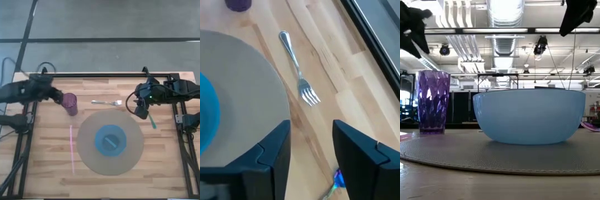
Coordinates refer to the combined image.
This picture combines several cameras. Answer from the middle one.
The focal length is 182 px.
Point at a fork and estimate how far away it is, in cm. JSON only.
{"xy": [299, 71], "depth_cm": 39.3}
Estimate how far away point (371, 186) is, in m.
0.063
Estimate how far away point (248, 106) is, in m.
0.355
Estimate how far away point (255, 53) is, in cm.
38.9
